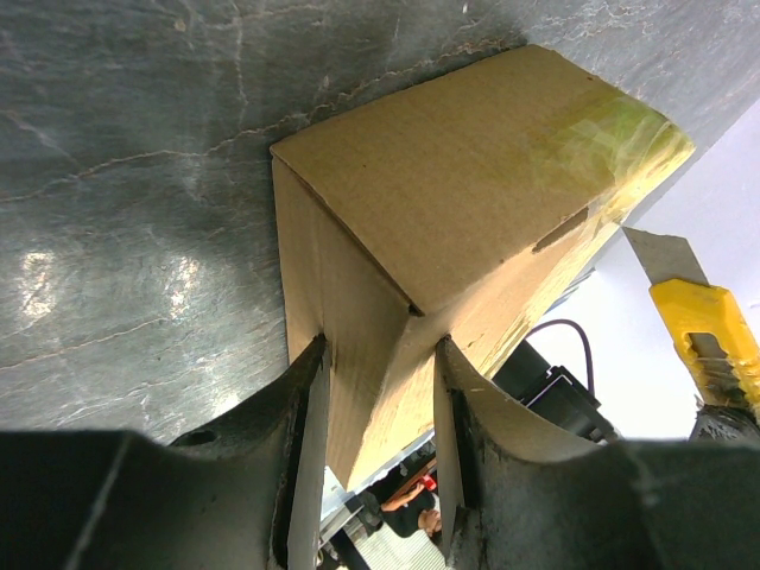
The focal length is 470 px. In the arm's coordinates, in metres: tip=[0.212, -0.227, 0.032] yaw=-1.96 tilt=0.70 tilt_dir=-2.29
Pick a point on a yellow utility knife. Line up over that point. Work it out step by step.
Yellow utility knife: pixel (701, 314)
Where the gripper would land: (379, 346)
Gap right in the picture ~ 0.077 m
Gap up in the picture ~ 0.015 m
Picture right, in the arm's axes = (cos(yaw), sin(yaw)) = (cos(-1.96), sin(-1.96)) = (-0.379, -0.925)
Picture up, in the arm's axes = (-sin(yaw), cos(yaw)) = (0.925, -0.379)
Move = gap right * picture right + gap up * picture up = 0.077 * (-0.379, -0.925) + 0.015 * (0.925, -0.379) = (-0.015, -0.077) m
Goal = tip + move = (0.212, -0.227) + (-0.015, -0.077) = (0.197, -0.304) m
Length of the move = sqrt((-0.015)**2 + (-0.077)**2) = 0.078 m
Lined up already (within 0.02 m)? 0.078 >= 0.02, so no
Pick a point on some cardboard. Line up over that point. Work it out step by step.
Cardboard: pixel (444, 207)
Where the gripper would land: (379, 346)
Gap right in the picture ~ 0.014 m
Gap up in the picture ~ 0.066 m
Picture right, in the arm's axes = (cos(yaw), sin(yaw)) = (cos(-1.96), sin(-1.96)) = (-0.379, -0.925)
Picture up, in the arm's axes = (-sin(yaw), cos(yaw)) = (0.925, -0.379)
Move = gap right * picture right + gap up * picture up = 0.014 * (-0.379, -0.925) + 0.066 * (0.925, -0.379) = (0.056, -0.038) m
Goal = tip + move = (0.212, -0.227) + (0.056, -0.038) = (0.268, -0.265) m
Length of the move = sqrt(0.056**2 + (-0.038)**2) = 0.068 m
Lined up already (within 0.02 m)? 0.068 >= 0.02, so no
